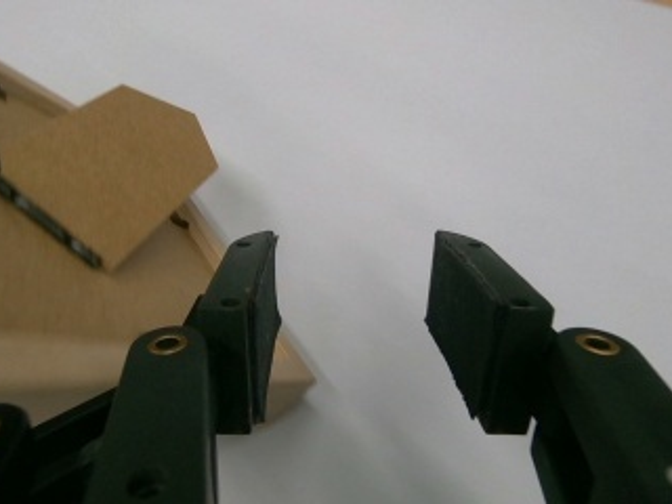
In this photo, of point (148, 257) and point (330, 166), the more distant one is point (330, 166).
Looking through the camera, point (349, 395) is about 6.1 inches away.
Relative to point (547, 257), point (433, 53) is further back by 2.7 inches.
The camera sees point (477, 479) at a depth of 5.6 inches.
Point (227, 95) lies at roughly 9.1 inches from the camera.
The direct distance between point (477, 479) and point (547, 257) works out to 3.6 inches.
